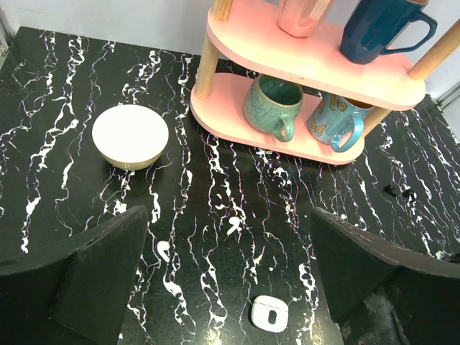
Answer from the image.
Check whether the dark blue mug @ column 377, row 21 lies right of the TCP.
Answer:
Yes.
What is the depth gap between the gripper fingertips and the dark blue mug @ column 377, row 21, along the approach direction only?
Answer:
Around 34.8 centimetres to go.
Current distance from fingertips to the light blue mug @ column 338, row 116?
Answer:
Looks like 44.0 centimetres.
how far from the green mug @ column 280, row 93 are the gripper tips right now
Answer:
roughly 44.7 centimetres
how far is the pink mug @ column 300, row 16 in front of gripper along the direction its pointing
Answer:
Roughly 37.3 centimetres.
